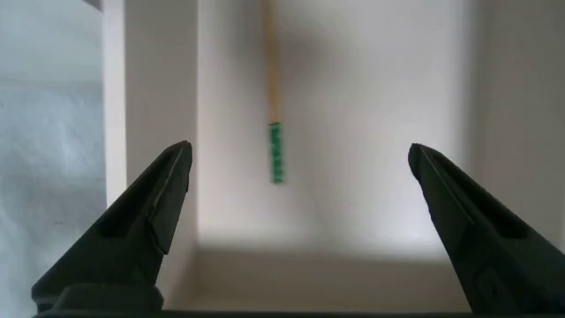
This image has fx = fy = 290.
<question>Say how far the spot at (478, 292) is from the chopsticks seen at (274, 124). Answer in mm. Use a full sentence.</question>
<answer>Going straight from the spot at (478, 292) to the chopsticks seen at (274, 124) covers 283 millimeters.</answer>
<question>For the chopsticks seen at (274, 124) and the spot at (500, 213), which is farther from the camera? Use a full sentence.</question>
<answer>Given the chopsticks seen at (274, 124) and the spot at (500, 213), the farther one from the lens is the chopsticks seen at (274, 124).</answer>
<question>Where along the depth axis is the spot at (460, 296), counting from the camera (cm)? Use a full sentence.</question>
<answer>The z-distance from the camera to the spot at (460, 296) is 33.3 centimeters.</answer>
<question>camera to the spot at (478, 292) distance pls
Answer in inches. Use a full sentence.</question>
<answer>The estimated depth of the spot at (478, 292) from the camera is 3.3 inches.</answer>
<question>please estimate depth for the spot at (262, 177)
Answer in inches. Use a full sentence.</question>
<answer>The z-distance from the camera to the spot at (262, 177) is 14.1 inches.</answer>
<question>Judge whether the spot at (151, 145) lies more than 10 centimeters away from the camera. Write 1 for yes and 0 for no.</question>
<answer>1</answer>
